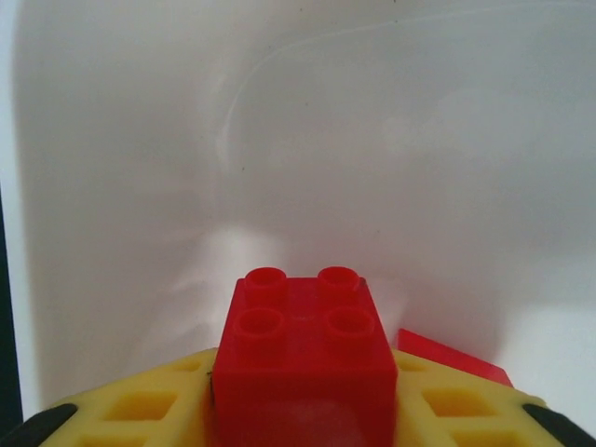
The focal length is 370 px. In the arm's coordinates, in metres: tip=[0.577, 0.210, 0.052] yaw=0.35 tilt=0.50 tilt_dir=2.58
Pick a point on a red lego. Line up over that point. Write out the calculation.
Red lego: at (304, 372)
Spot straight below the gripper: (300, 365)
Gap right in the picture ≈ 0.009 m
Gap up in the picture ≈ 0.011 m
Picture right, in the arm's axes = (cos(yaw), sin(yaw)) = (cos(0.35), sin(0.35)) = (0.939, 0.343)
Picture up, in the arm's axes = (-sin(yaw), cos(yaw)) = (-0.343, 0.939)
Move = gap right × picture right + gap up × picture up = 0.009 × (0.939, 0.343) + 0.011 × (-0.343, 0.939) = (0.005, 0.013) m
Goal = tip + move = (0.577, 0.210) + (0.005, 0.013) = (0.582, 0.223) m
Distance to move = √(0.005² + 0.013²) = 0.014 m
Lined up before moving (within 0.02 m)? 0.014 < 0.02, so yes
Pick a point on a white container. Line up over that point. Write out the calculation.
White container: at (193, 143)
Spot straight below the gripper: (300, 365)
Gap right in the picture ≈ -0.043 m
Gap up in the picture ≈ 0.061 m
Picture right, in the arm's axes = (cos(yaw), sin(yaw)) = (cos(0.35), sin(0.35)) = (0.939, 0.343)
Picture up, in the arm's axes = (-sin(yaw), cos(yaw)) = (-0.343, 0.939)
Move = gap right × picture right + gap up × picture up = -0.043 × (0.939, 0.343) + 0.061 × (-0.343, 0.939) = (-0.061, 0.043) m
Goal = tip + move = (0.577, 0.210) + (-0.061, 0.043) = (0.516, 0.253) m
Distance to move = √((-0.061)² + 0.043²) = 0.075 m
Lined up before moving (within 0.02 m)? 0.075 ≥ 0.02, so no
